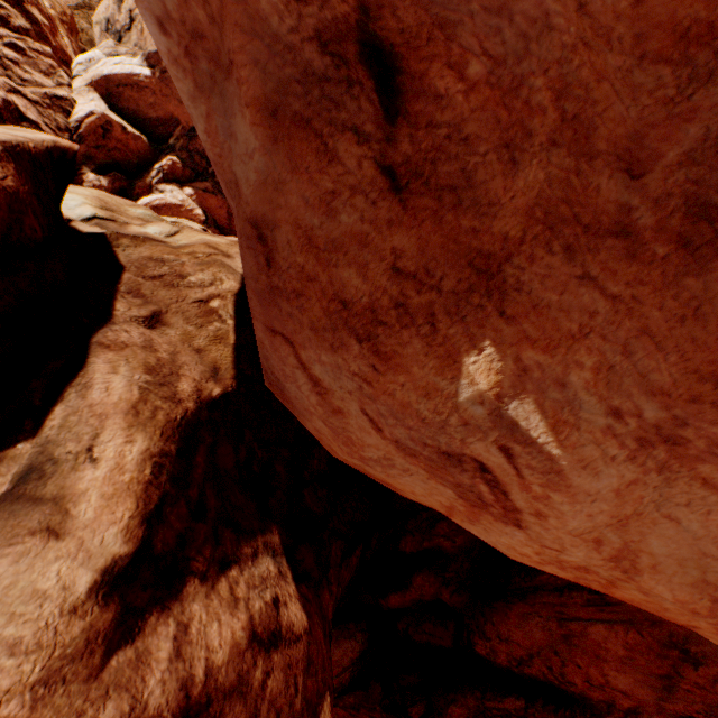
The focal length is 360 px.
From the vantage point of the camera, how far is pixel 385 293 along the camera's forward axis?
3.30m

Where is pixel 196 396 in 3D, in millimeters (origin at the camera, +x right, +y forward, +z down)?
(-2549, 5645, 591)

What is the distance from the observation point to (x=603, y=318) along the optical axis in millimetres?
2805

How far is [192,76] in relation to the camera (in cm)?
412

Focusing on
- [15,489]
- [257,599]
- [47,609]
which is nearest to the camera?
[47,609]

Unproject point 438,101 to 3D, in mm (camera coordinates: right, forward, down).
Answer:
(590, 2678, -1920)

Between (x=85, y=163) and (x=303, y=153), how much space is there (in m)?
21.6

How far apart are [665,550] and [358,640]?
1162 cm

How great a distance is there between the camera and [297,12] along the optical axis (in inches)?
105

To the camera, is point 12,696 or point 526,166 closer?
point 526,166

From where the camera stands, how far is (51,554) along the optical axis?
3.79 metres

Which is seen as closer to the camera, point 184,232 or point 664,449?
point 664,449

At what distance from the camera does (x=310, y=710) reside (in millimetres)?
6172

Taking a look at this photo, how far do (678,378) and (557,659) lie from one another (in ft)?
24.1

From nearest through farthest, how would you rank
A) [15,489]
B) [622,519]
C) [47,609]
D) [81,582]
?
1. [622,519]
2. [47,609]
3. [81,582]
4. [15,489]

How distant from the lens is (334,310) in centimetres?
368

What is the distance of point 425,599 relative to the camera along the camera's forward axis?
31.9 feet

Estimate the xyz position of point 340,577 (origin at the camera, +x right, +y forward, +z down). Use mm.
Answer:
(-445, 8633, 5247)

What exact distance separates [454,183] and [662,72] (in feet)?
5.02

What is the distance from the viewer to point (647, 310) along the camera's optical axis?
9.00 ft

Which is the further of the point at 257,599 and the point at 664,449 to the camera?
the point at 257,599

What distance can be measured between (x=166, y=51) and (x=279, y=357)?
3.68 m

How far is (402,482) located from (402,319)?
2062 mm
